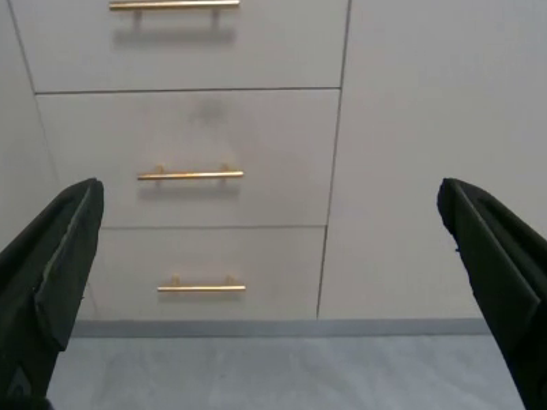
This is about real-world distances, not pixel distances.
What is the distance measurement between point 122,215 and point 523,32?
0.586 m

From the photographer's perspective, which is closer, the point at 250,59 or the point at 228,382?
the point at 250,59

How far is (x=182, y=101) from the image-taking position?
0.575 meters

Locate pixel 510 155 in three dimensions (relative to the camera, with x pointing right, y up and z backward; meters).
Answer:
(0.331, 0.069, -0.650)

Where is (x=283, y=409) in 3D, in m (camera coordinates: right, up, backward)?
(0.015, -0.352, -0.773)

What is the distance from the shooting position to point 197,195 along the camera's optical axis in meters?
0.657

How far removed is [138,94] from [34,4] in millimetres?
153

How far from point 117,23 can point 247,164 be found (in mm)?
247

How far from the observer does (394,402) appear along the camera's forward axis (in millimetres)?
788

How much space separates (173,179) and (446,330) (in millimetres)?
615

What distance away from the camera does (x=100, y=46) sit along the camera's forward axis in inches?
20.75

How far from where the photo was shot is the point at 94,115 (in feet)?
1.890

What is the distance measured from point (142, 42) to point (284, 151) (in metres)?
0.234

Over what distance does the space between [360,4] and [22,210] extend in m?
0.560

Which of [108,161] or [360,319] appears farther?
[360,319]

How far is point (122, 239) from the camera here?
0.696m

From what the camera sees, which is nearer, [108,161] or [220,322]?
[108,161]

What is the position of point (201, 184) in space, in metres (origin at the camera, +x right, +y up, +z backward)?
(-0.106, 0.030, -0.647)

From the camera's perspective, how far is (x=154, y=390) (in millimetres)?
790

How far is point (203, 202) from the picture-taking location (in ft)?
2.182

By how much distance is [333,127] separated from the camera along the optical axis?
2.007ft
